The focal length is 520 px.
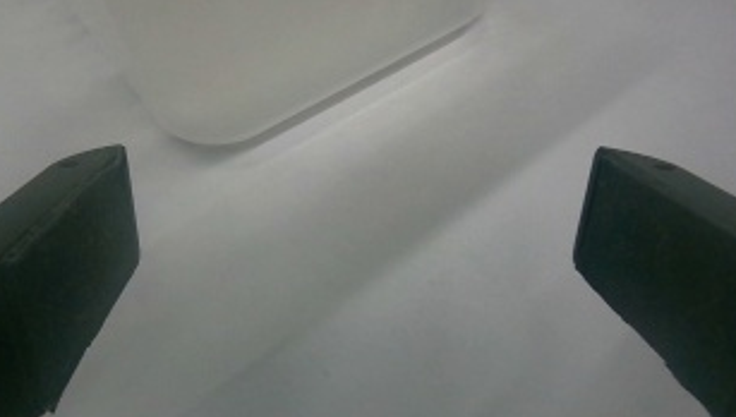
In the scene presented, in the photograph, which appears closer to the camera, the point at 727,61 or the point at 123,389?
the point at 123,389

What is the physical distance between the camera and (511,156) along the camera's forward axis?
6.43 inches

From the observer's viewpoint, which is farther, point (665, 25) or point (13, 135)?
point (665, 25)

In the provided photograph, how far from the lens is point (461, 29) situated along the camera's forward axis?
20.3 cm

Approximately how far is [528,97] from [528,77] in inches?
0.42

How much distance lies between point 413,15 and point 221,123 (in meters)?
0.07

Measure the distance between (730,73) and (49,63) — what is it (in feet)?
0.82

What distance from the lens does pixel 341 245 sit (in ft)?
0.47

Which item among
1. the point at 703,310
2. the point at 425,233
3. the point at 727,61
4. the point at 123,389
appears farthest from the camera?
the point at 727,61

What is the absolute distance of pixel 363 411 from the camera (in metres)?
0.12

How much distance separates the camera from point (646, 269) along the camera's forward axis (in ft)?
0.28

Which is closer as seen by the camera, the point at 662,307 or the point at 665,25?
the point at 662,307

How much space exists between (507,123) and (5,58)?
0.19 m

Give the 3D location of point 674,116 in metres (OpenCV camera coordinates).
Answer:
(0.099, -0.030, 0.176)

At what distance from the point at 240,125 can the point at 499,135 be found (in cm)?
8.1

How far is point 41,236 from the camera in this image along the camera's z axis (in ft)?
0.22

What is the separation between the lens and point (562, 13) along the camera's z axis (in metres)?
0.21

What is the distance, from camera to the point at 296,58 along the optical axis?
14.7 centimetres

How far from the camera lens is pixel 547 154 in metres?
0.16

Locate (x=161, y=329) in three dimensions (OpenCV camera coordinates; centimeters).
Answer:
(-5.1, 3.0, 12.6)

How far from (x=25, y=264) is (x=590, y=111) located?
0.17m

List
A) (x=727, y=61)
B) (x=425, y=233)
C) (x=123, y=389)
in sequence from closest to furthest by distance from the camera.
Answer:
(x=123, y=389), (x=425, y=233), (x=727, y=61)

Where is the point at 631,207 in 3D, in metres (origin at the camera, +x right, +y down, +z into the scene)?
(0.042, 0.000, 0.088)
